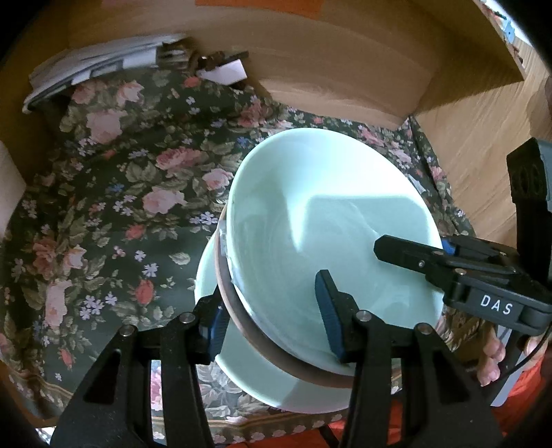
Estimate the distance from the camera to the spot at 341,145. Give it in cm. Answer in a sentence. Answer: I'd estimate 13.8 centimetres.
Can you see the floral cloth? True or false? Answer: True.
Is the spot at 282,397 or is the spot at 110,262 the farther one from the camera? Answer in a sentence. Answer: The spot at 110,262, it's more distant.
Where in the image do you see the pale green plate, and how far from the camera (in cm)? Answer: 262,386, 10.3 centimetres
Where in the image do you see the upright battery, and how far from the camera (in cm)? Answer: The camera can't see the upright battery from here.
